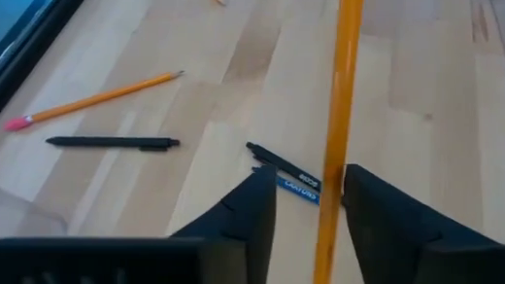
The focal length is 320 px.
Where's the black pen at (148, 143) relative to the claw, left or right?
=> left
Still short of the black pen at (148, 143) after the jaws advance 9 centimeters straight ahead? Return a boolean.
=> true
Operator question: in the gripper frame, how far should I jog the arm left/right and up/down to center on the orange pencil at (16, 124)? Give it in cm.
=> left by 30.9 centimeters / down by 6.1 centimeters
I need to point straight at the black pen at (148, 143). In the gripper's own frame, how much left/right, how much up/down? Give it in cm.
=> left by 15.2 centimeters / down by 7.4 centimeters
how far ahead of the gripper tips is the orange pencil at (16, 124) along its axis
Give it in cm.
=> 22.8 centimeters
